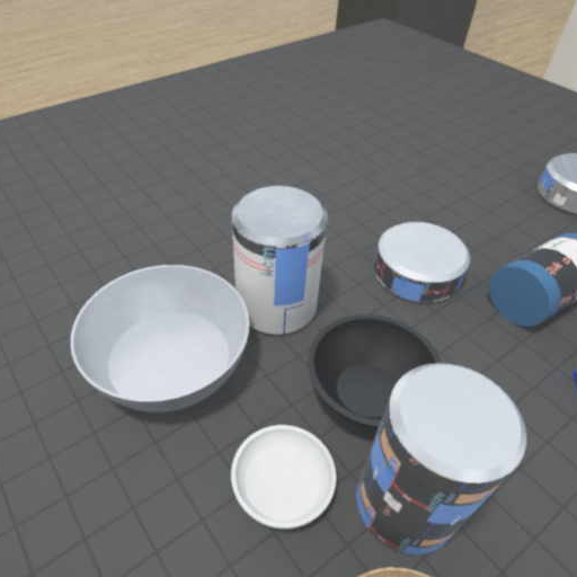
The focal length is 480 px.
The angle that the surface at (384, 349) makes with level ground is 52 deg.
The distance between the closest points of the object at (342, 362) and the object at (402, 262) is 0.063 meters.
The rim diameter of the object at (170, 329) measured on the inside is 0.132 meters.
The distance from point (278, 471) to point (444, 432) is 0.143 meters.
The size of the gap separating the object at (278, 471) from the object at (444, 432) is 0.016 meters.
